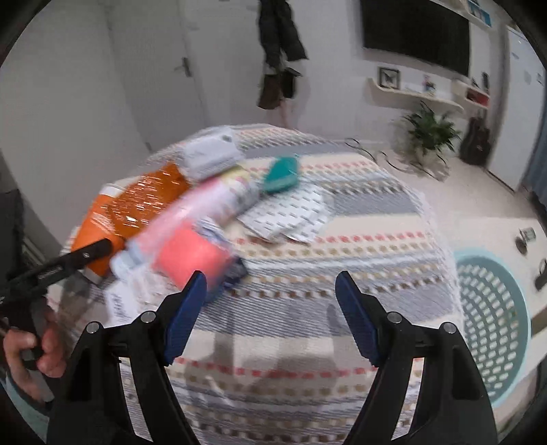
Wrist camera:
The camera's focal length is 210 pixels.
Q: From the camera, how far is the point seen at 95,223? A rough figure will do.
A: Approximately 0.18 metres.
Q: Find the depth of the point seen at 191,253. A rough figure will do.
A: Roughly 0.15 metres.
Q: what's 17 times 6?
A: 17 times 6 is 102.
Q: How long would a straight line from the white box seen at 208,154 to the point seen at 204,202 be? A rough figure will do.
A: Around 0.05 metres, point to point.
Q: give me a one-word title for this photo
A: Clutter
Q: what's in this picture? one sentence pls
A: A gripper's dark fingers reach over a bed with a striped, patterned cover and a pile of assorted items on it, with a plant and a dark screen in the background.
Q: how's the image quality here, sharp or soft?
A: It's a bit soft and blurry, but evenly lit.
